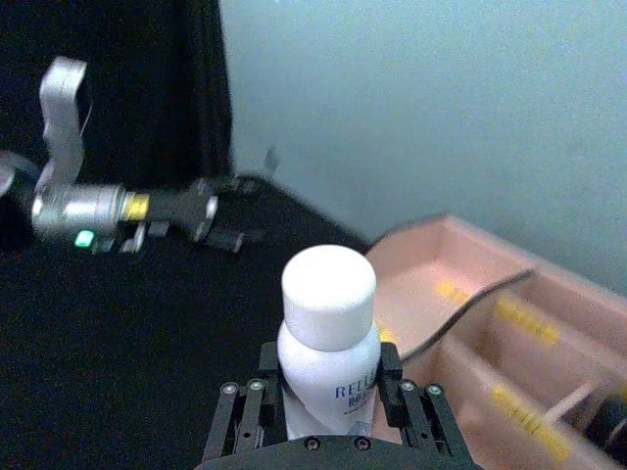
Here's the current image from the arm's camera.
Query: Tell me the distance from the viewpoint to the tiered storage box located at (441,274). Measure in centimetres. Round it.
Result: 41 cm
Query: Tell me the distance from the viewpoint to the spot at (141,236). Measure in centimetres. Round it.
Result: 40 cm
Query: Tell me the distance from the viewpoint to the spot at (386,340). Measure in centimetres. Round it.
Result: 32 cm
